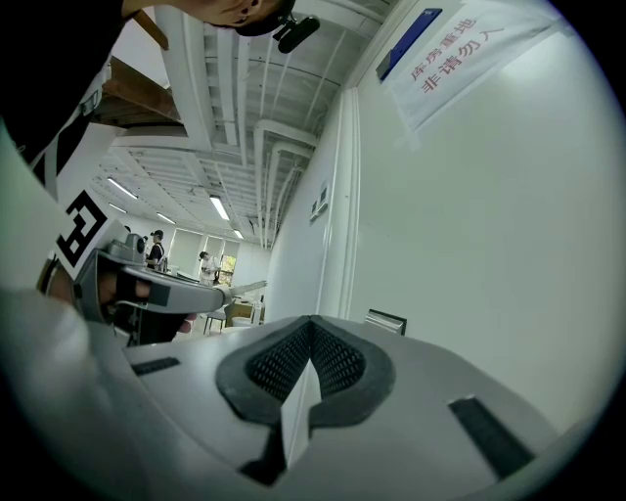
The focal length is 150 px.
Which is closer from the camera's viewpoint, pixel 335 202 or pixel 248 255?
pixel 335 202

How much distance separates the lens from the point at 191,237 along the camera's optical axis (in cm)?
324.7

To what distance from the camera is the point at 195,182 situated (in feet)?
6.43

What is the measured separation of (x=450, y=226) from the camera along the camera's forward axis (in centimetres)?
12.2

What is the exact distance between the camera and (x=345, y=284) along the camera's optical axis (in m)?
0.29

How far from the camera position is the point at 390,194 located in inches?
8.74

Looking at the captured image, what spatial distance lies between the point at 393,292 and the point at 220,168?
233.9 cm

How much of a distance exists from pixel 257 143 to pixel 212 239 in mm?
3209

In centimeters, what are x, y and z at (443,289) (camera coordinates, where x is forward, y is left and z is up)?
(11.8, -13.2, -4.5)

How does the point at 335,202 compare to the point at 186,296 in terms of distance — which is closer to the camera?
the point at 186,296

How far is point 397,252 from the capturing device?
0.19 metres

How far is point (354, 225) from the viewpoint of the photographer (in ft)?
1.02

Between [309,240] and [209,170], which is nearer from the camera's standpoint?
[309,240]

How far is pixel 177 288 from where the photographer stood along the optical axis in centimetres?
9.6

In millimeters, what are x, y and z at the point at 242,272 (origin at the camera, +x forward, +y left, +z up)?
(3629, 1848, -718)

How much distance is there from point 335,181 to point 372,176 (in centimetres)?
14.8

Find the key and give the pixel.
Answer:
[246, 289]

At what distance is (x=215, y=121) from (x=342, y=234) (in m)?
1.87
